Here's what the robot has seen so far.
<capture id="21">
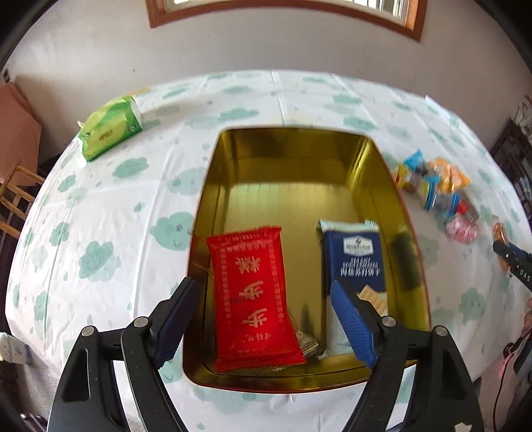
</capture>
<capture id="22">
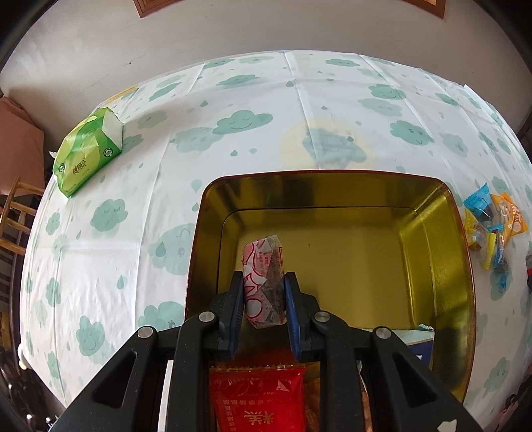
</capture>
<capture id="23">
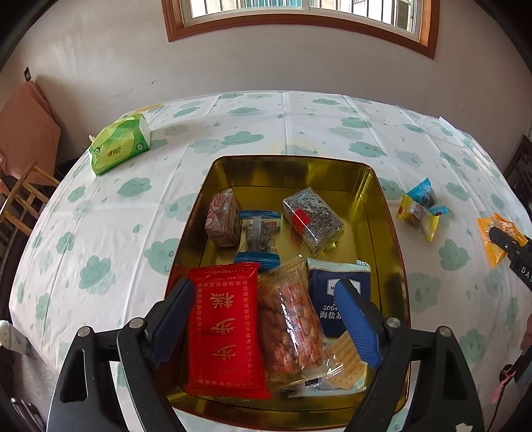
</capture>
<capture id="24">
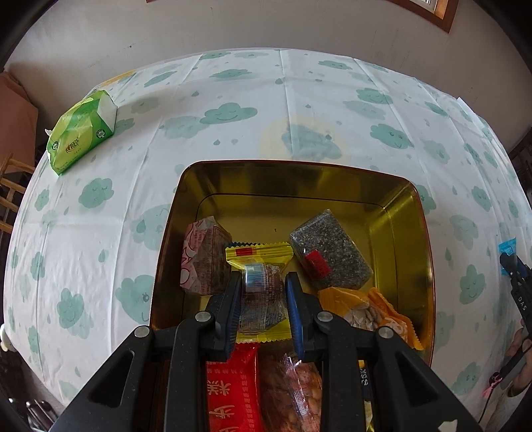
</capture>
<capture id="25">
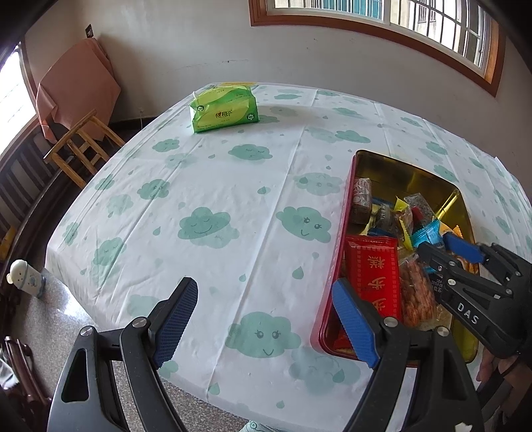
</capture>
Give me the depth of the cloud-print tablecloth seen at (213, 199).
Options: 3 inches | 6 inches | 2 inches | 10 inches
10 inches

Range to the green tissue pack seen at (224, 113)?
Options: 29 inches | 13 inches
13 inches

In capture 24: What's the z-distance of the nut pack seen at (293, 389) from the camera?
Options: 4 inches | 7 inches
4 inches

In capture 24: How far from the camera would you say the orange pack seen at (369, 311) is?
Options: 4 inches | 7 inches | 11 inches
4 inches

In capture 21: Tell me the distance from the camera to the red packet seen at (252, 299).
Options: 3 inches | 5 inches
5 inches

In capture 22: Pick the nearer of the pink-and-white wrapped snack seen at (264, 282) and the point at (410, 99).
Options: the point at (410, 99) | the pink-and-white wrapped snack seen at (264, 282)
the pink-and-white wrapped snack seen at (264, 282)

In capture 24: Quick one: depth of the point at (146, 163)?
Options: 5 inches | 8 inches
8 inches

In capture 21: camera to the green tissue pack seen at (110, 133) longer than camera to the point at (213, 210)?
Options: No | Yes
Yes

